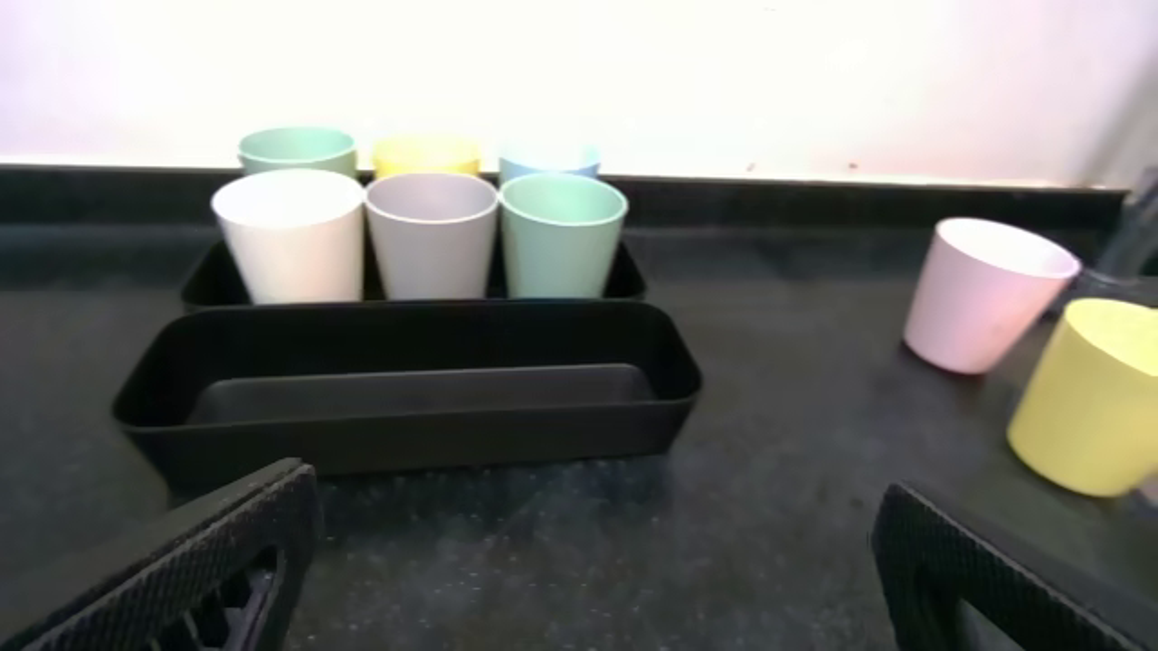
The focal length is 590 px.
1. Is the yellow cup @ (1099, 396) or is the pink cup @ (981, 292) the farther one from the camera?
the pink cup
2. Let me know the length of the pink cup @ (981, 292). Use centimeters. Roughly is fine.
11 centimeters
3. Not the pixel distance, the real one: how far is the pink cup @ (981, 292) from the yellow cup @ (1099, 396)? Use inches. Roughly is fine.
4 inches
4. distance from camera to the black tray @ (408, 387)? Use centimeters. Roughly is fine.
34 centimeters
